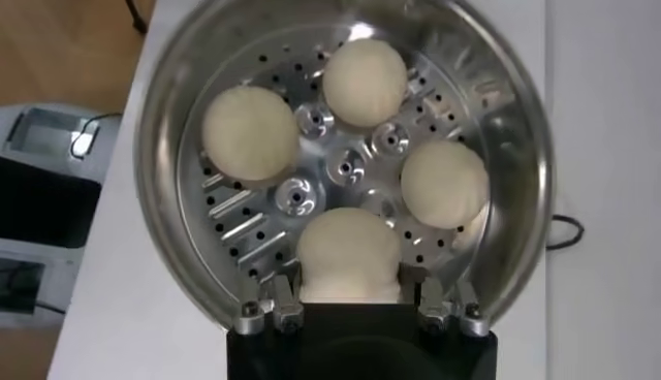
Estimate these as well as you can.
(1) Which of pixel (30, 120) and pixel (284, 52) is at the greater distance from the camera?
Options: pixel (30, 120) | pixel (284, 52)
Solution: pixel (30, 120)
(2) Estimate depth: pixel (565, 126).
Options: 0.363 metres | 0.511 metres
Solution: 0.511 metres
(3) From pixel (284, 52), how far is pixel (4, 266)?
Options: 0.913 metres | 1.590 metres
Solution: 0.913 metres
